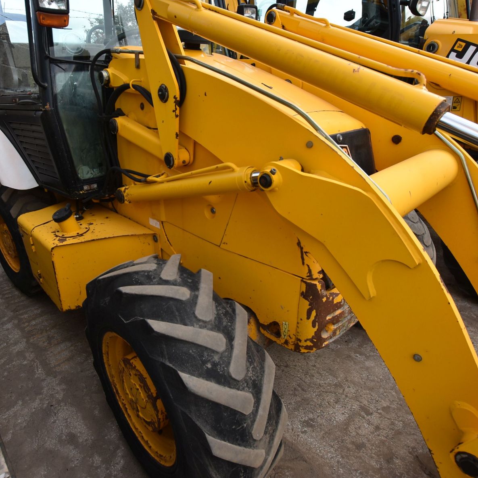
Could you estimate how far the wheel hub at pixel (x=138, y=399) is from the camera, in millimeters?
It's 1501 millimeters away.

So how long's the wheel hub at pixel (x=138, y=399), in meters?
Estimated 0.485 meters.

